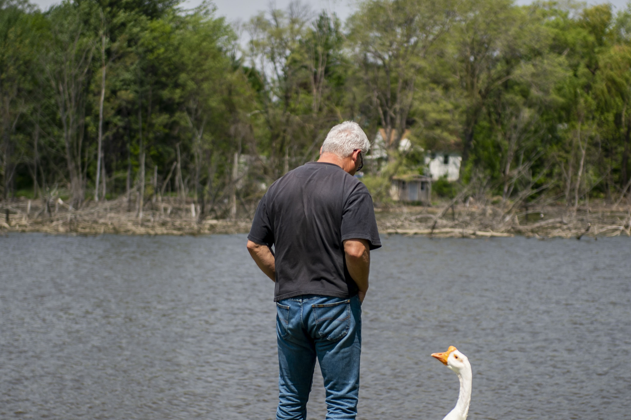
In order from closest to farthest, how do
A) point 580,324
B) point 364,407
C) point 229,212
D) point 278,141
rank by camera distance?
point 364,407, point 580,324, point 229,212, point 278,141

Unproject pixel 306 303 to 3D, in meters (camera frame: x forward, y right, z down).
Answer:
(5.02, -0.06, 0.56)

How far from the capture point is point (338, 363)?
5.02m

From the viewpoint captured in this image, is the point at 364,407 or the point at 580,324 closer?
the point at 364,407

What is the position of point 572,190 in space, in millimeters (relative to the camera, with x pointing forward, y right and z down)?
(58842, 17858, -1363)

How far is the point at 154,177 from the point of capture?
45.8 metres

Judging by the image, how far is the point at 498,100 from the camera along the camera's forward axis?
58326 mm

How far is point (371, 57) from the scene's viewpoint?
183ft

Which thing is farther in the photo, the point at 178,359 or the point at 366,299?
the point at 366,299

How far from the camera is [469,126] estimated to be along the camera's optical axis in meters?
58.2

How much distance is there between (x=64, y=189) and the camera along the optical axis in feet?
175

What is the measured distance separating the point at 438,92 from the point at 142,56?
19.2 meters

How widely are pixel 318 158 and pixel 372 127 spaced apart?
53141mm

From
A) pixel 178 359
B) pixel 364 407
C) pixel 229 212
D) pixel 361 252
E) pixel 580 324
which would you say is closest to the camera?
pixel 361 252

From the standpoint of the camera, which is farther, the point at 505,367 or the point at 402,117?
the point at 402,117

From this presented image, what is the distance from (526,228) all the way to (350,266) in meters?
42.1

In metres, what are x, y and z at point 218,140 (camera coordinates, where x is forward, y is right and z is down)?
(56.74, -6.64, -4.76)

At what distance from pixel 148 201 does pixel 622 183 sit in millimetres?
38141

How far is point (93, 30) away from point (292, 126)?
1403 cm

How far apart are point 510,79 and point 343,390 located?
54.4 metres

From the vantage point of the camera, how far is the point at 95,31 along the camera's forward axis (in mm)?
50799

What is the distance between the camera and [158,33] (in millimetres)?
52092

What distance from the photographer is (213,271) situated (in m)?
27.2
